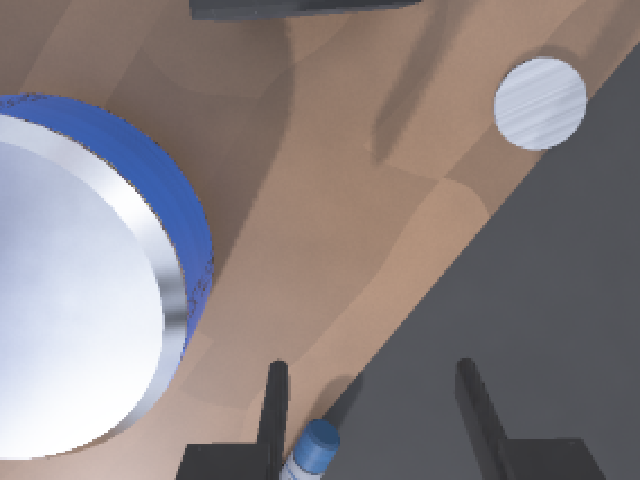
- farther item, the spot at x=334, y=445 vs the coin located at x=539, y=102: The spot at x=334, y=445.
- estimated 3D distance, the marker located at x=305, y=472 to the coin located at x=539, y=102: 12.3cm.
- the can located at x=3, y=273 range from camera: 11.5cm.
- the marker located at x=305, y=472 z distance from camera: 16.4cm.
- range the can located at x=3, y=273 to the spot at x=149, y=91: 5.3cm.
